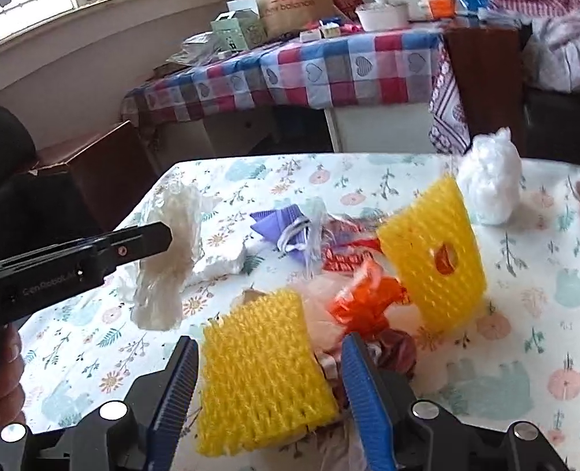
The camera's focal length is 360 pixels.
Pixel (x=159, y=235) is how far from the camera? Roughly 0.205 meters.
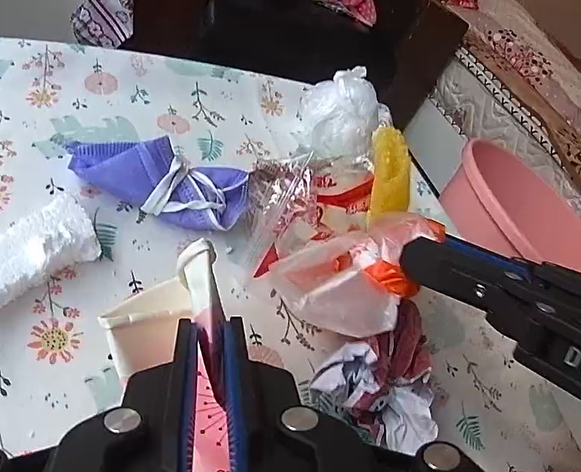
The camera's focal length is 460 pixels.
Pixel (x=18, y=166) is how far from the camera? Roughly 0.208 meters.
